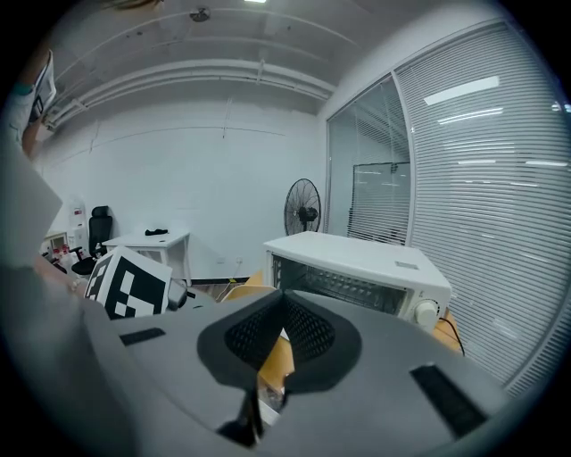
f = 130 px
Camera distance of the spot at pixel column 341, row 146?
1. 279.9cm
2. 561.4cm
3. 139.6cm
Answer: 3
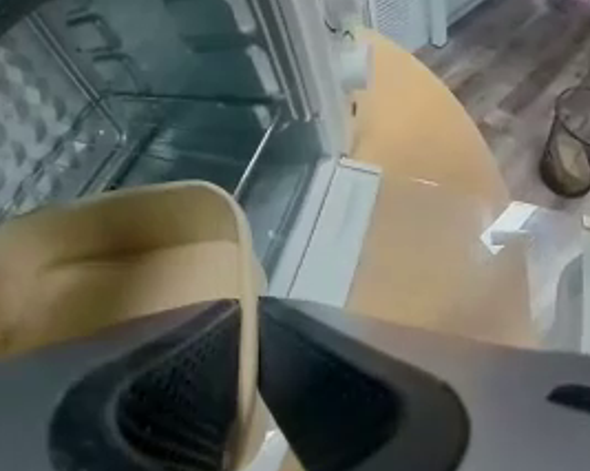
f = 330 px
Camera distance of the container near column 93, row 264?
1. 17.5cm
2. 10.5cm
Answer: 1
